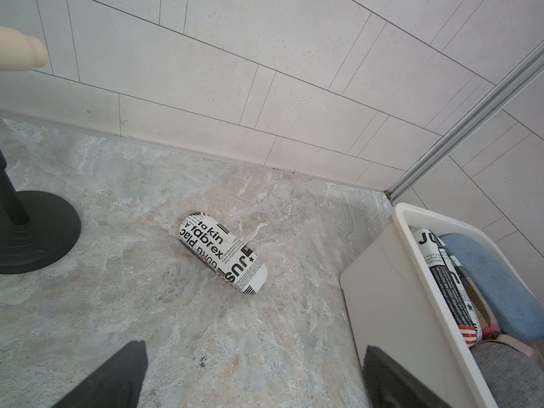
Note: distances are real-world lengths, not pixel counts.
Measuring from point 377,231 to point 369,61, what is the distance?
357mm

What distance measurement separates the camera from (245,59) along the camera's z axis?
439 millimetres

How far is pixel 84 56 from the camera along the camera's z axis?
1.279ft

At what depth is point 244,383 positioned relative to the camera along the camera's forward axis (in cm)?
28.6

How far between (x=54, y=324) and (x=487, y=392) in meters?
0.456

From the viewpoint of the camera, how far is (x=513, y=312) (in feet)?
1.101

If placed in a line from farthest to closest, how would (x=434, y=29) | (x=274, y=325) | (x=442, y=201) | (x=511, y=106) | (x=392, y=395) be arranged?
(x=442, y=201) > (x=511, y=106) > (x=434, y=29) > (x=274, y=325) > (x=392, y=395)

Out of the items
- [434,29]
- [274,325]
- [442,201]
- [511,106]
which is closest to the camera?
[274,325]

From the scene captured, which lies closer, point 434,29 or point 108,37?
point 108,37

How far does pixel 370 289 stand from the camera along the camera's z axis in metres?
0.381

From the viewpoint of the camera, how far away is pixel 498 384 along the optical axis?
0.264 meters

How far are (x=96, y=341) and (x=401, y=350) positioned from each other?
1.249 feet

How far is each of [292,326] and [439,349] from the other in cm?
18.3

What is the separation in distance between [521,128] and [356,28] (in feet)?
1.402

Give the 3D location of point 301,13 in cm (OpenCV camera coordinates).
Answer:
(4.7, -29.5, 40.8)

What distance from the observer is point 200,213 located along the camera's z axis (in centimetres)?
37.7

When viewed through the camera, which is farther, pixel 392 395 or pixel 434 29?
pixel 434 29

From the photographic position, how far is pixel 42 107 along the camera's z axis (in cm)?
40.8

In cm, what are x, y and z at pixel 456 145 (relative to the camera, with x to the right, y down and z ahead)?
(48.2, -14.2, 65.7)

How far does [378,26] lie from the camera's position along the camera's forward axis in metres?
0.446

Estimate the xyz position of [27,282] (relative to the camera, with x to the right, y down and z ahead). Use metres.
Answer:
(-0.289, 0.086, 0.256)

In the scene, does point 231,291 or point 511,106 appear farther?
point 511,106

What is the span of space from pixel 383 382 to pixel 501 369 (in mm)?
315
